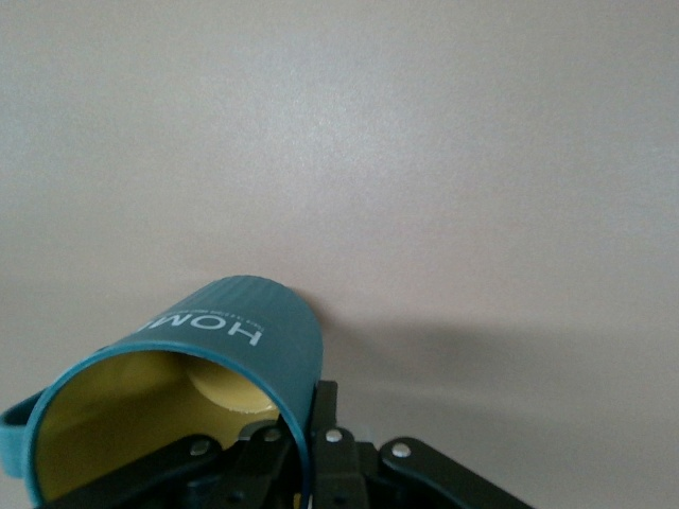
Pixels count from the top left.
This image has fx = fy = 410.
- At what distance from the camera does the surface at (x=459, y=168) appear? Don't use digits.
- Twenty-two centimetres.
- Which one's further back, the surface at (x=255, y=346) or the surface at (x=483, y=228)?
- The surface at (x=483, y=228).
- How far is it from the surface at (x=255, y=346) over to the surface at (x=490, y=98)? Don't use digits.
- Eighteen centimetres.
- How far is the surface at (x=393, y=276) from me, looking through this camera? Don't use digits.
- Twenty-three centimetres.
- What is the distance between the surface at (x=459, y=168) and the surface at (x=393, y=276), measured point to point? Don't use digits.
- Seven centimetres.
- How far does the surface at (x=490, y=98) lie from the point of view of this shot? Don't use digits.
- Twenty-two centimetres.
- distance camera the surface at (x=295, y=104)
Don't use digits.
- Twenty-three centimetres.
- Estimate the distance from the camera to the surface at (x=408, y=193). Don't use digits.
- Twenty-three centimetres.
